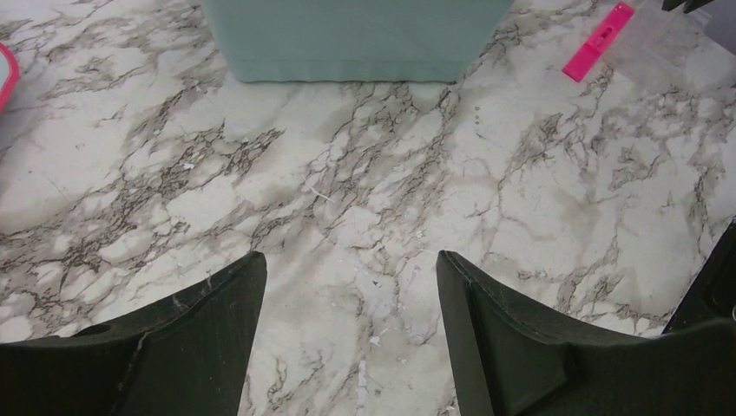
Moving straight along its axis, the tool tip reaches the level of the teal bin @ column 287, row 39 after 9in.
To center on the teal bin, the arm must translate left.
